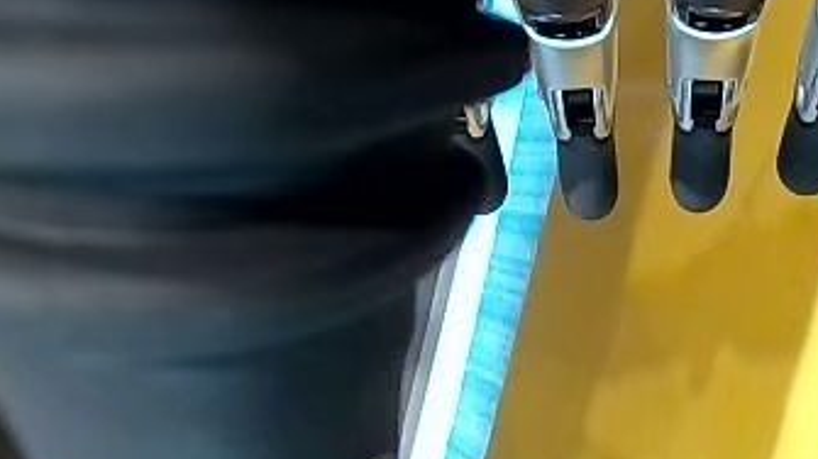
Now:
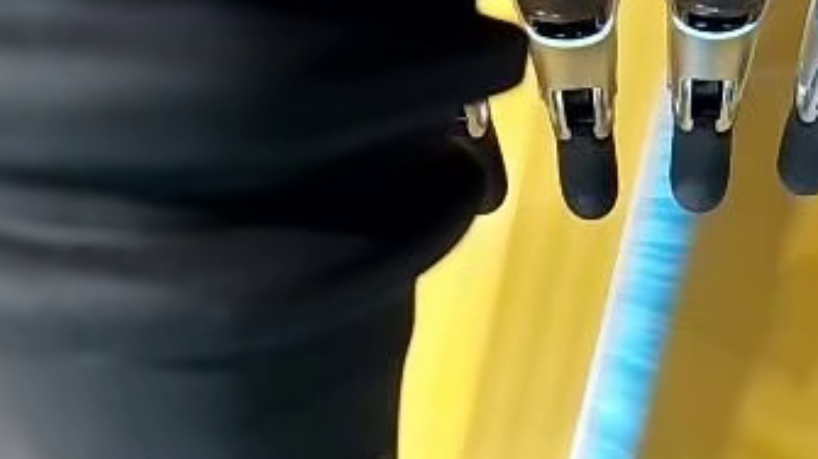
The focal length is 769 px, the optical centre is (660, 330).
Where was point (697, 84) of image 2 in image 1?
on the gripper
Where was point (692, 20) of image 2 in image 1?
on the gripper
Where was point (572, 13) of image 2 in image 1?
on the gripper
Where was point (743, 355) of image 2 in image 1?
[585, 367]
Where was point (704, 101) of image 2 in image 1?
on the gripper
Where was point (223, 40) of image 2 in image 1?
on the gripper
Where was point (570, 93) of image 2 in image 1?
on the gripper
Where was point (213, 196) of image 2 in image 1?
on the gripper
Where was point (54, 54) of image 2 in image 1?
on the gripper
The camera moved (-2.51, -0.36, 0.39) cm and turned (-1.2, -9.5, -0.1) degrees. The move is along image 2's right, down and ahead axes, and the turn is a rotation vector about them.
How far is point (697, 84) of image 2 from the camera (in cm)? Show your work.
In image 1: it moves with the camera, so can't triangulate
Depth ≈ 15.5 cm
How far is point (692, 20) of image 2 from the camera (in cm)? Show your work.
In image 1: it moves with the camera, so can't triangulate
Depth ≈ 14.0 cm
